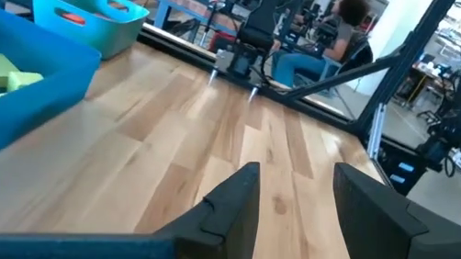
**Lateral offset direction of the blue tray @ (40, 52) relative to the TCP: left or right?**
Left

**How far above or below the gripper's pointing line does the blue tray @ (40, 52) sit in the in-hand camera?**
Up: 1.3 centimetres

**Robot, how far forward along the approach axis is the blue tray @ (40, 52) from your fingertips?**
30.5 centimetres

